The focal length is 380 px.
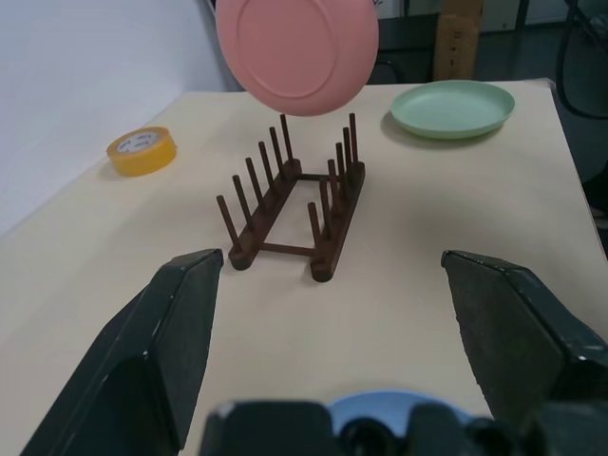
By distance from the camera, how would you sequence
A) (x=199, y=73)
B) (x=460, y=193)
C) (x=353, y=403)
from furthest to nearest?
(x=199, y=73) > (x=460, y=193) > (x=353, y=403)

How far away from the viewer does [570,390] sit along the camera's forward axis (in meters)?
0.06

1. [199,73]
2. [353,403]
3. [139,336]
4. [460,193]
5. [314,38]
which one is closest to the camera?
[139,336]

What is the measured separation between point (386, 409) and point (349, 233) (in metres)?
0.21

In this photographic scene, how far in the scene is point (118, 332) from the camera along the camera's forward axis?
62 mm

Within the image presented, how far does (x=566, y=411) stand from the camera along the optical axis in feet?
0.17

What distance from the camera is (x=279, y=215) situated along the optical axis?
0.48 meters

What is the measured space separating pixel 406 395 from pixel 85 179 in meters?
0.61

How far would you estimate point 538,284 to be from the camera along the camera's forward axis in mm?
74

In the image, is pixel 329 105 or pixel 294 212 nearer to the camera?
pixel 329 105

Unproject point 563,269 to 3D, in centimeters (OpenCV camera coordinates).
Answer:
(24.7, 3.7, 35.1)

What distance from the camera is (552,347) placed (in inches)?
2.45

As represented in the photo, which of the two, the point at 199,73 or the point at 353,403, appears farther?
the point at 199,73

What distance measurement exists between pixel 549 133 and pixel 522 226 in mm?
211

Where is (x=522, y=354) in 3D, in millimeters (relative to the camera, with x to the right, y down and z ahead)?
(41, 23, 69)

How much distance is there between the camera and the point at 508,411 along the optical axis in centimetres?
7.2

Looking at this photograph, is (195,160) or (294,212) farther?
(195,160)

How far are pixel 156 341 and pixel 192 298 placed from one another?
0.055 ft

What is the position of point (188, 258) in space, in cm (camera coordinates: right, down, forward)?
(-2.8, 0.7, 9.0)

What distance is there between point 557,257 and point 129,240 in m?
0.49

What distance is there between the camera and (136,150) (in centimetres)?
60.7

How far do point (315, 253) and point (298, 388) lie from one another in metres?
0.13

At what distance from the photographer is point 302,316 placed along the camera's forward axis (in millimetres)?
357
